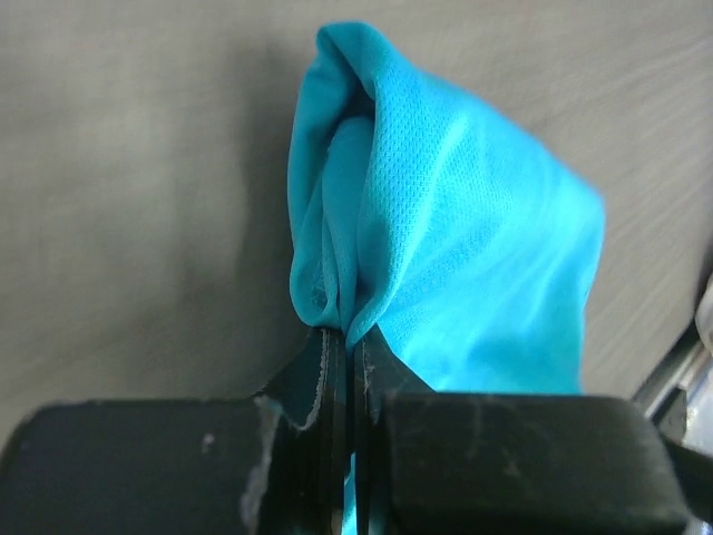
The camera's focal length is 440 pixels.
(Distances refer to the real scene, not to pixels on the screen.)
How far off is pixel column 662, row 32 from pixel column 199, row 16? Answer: approximately 38.8cm
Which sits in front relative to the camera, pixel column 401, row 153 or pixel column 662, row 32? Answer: pixel column 401, row 153
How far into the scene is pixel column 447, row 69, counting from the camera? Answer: approximately 21.5cm
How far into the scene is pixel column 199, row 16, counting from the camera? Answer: approximately 14.4cm
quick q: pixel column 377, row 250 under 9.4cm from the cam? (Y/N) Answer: N
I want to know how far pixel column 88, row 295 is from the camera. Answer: approximately 13.5cm
